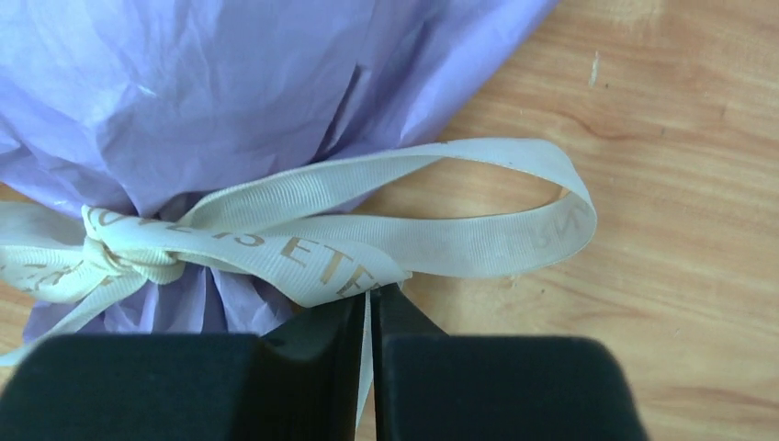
Which direction, left or right, aligns the end effector with the cream ribbon at pixel (x=279, y=245)?
Answer:
left
Please report the distance between the lens and the cream ribbon at pixel (x=279, y=245). Answer in metres. Leave out the unit.
Answer:
0.103
